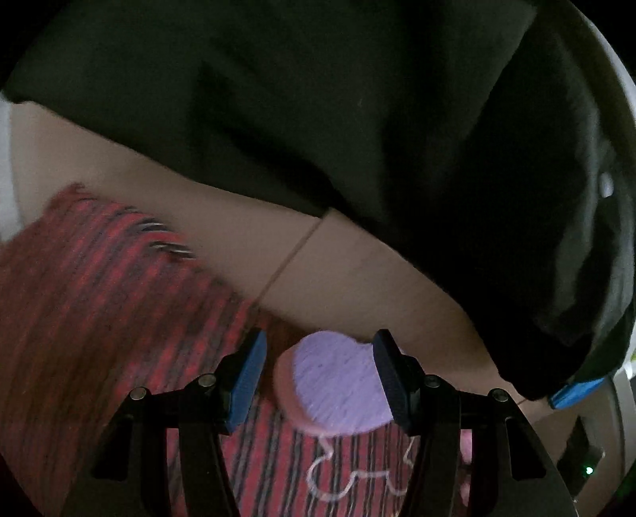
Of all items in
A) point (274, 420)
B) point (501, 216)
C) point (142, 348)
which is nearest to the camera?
point (501, 216)

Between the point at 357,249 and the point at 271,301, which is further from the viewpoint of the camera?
the point at 271,301

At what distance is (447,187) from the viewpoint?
0.069m

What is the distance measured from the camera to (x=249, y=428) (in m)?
0.109

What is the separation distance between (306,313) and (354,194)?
7.9 cm

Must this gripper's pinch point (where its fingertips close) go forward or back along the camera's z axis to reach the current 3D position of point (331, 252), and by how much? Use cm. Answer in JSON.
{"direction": "back", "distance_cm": 2.2}

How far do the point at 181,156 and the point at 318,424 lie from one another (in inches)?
5.19

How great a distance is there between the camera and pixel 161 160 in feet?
0.218

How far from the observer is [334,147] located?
64 mm

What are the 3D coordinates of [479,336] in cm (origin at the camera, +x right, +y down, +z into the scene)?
(10.3, 4.4, 12.8)

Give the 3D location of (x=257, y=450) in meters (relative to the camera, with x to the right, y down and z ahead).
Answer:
(-0.033, 0.099, 0.102)

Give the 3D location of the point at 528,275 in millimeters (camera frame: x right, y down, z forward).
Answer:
(84, 3, 71)

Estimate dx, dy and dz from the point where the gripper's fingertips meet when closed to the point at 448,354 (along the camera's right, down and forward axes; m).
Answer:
(0.091, 0.026, 0.015)

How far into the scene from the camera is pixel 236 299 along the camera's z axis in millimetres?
141

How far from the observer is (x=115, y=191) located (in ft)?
0.331

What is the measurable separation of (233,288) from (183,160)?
0.082 m

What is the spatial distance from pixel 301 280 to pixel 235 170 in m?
0.065

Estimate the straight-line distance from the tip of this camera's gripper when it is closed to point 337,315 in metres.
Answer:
0.014

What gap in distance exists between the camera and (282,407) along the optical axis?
0.128 meters

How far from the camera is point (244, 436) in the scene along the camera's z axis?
104 millimetres

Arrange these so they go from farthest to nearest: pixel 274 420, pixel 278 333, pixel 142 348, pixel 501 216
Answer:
pixel 278 333 → pixel 274 420 → pixel 142 348 → pixel 501 216

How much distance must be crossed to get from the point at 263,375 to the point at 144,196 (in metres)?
0.123

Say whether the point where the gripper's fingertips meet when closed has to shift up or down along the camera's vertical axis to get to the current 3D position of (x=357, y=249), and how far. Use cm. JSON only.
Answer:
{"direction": "up", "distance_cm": 4.3}

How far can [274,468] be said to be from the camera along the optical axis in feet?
0.328

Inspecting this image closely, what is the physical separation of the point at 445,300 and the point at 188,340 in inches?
5.48

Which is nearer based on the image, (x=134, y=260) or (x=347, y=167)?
(x=347, y=167)

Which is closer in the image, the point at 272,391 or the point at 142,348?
the point at 142,348
